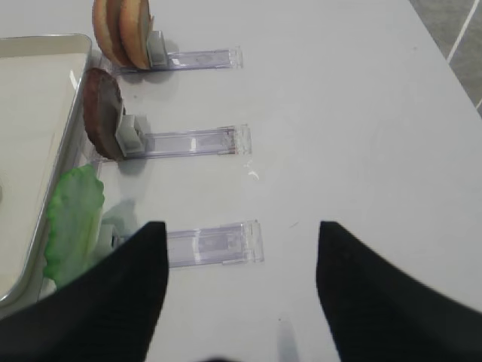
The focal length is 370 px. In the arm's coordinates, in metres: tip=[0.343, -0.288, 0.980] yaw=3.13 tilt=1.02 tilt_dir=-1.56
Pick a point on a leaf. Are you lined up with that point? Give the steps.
Leaf: at (74, 219)
Going straight down, the gripper lands at: (250, 361)
Gap right in the image: about -0.127 m
Gap up in the image: about 0.081 m
Image right, in the arm's axes = (cos(yaw), sin(yaw)) = (cos(3.13), sin(3.13)) = (-1.000, 0.012)
Image up, in the arm's axes = (-sin(yaw), cos(yaw)) = (-0.012, -1.000)
Move = gap right * image right + gap up * image up = -0.127 * (-1.000, 0.012) + 0.081 * (-0.012, -1.000) = (0.126, -0.083) m
New position = tip + move = (0.343, -0.288) + (0.126, -0.083) = (0.469, -0.371) m
Distance to move = sqrt(0.126^2 + (-0.083)^2) = 0.151 m
Lined up (within 0.02 m)? 0.151 >= 0.02, so no
